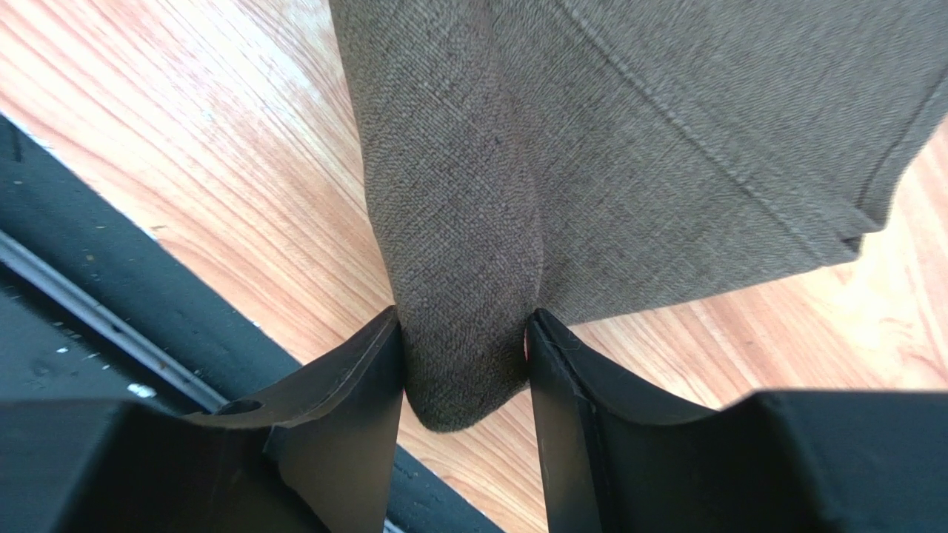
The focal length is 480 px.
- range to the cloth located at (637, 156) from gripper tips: 7.8 cm.
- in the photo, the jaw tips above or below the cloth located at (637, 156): Below.
